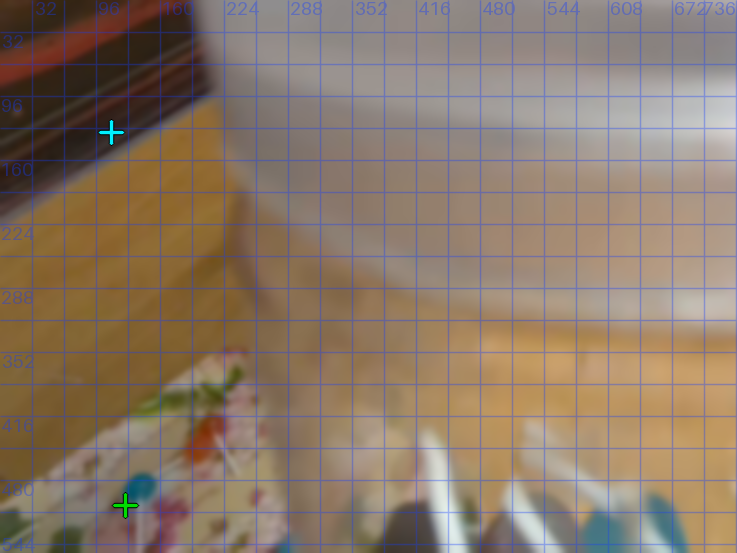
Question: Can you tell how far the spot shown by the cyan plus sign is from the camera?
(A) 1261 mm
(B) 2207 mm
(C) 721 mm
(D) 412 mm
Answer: (C) 721 mm

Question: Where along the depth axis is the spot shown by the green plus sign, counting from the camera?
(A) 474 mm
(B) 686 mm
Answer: (A) 474 mm

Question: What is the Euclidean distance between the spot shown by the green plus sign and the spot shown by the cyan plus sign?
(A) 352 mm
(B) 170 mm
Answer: (A) 352 mm

